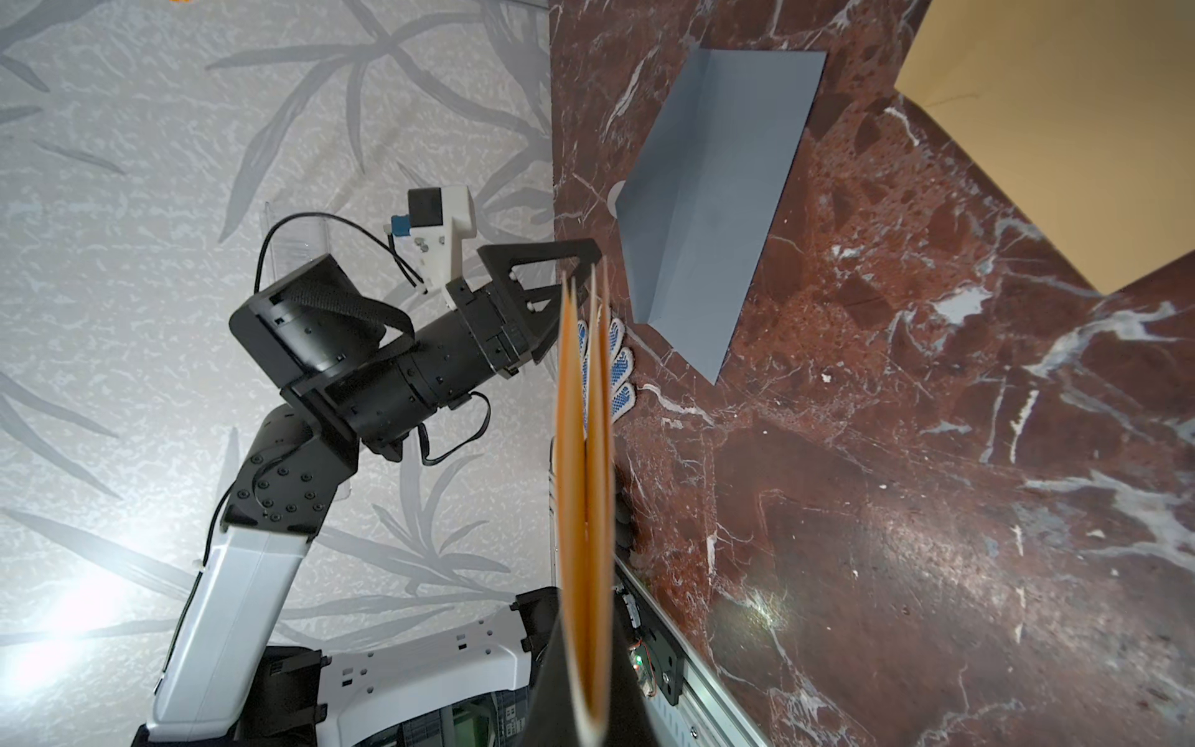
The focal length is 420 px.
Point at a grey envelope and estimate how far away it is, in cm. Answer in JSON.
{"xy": [699, 198], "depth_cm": 35.6}
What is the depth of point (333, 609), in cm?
70.2
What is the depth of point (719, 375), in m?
0.356
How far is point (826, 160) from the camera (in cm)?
25.3
